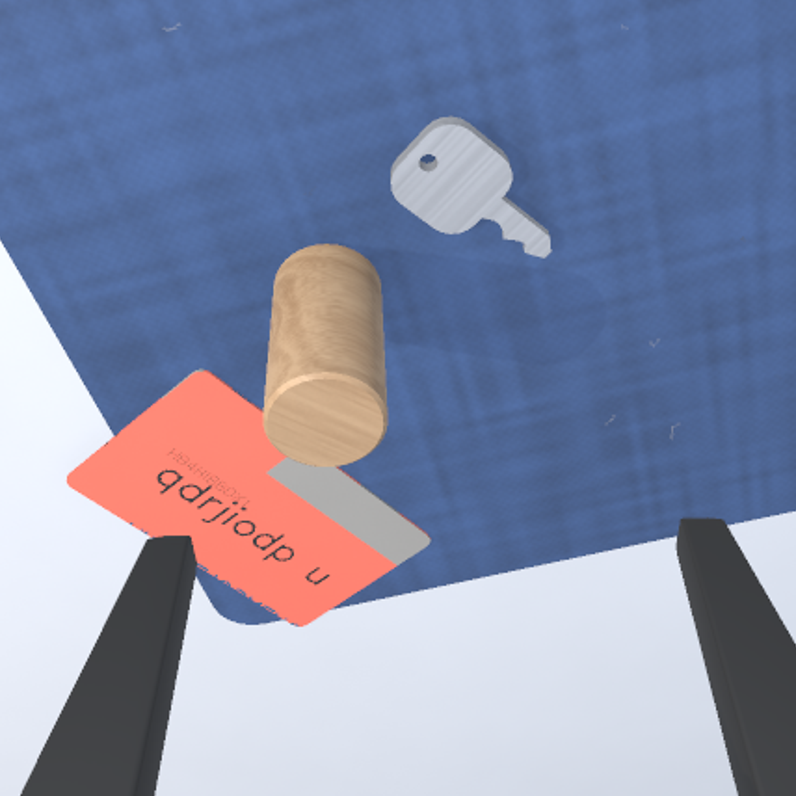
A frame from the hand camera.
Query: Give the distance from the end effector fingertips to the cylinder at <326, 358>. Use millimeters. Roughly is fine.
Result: Approximately 75 mm
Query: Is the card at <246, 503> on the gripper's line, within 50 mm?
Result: No
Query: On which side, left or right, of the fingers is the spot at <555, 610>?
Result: Right
